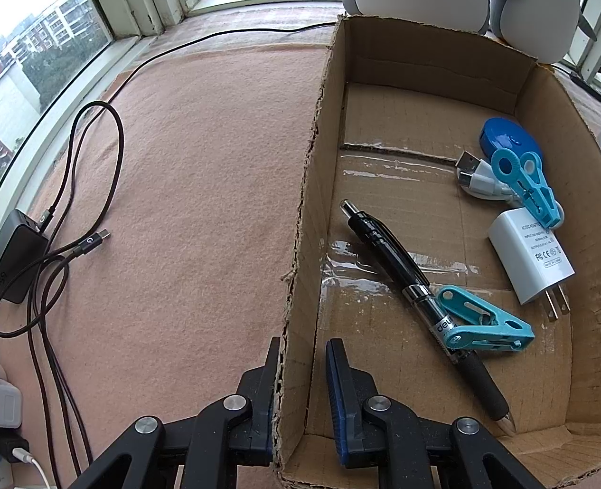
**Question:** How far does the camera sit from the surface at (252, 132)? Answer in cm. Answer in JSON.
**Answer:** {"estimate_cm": 19.9}

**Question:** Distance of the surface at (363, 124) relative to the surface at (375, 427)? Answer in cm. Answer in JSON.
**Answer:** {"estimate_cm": 17.9}

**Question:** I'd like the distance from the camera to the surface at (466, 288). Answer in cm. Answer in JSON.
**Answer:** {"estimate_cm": 13.3}

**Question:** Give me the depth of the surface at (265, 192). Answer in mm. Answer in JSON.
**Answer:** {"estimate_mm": 175}

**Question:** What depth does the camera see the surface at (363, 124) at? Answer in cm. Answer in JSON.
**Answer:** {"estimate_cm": 18.5}

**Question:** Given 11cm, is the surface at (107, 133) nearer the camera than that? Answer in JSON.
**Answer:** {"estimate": false}

